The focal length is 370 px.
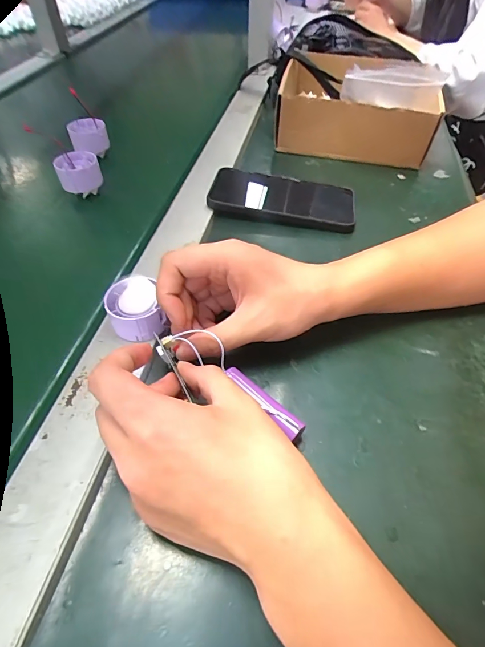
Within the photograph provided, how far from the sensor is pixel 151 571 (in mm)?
198

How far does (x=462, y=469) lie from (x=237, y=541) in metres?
0.159

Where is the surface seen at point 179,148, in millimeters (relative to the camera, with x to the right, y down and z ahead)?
(-257, -715, 1501)

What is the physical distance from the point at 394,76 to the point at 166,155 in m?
1.250

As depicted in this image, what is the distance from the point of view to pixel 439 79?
15.90 inches

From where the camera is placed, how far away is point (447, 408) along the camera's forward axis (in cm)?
26.5

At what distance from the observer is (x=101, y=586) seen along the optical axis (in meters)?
0.191

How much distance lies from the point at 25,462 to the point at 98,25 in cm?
96.5

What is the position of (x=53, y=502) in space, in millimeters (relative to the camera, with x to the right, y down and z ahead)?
(-108, 103, 211)

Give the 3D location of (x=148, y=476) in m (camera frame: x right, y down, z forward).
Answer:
(-0.042, 0.069, 0.166)

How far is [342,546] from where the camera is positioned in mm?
155

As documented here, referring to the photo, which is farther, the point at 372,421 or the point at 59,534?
the point at 372,421

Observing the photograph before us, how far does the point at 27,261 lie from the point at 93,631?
1226mm

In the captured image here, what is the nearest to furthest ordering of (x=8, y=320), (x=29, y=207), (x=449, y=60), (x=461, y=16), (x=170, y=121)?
1. (x=449, y=60)
2. (x=461, y=16)
3. (x=29, y=207)
4. (x=8, y=320)
5. (x=170, y=121)

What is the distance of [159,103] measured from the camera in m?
1.256

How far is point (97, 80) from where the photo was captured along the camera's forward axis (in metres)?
1.002

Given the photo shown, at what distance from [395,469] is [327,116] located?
42.1cm

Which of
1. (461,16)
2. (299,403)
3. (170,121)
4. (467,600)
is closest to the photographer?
(467,600)

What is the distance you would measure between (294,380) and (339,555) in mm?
136

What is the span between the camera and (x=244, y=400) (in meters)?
0.205

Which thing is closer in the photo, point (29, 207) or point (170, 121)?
point (29, 207)

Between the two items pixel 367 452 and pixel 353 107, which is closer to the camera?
pixel 367 452

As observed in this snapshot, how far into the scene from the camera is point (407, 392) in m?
0.271
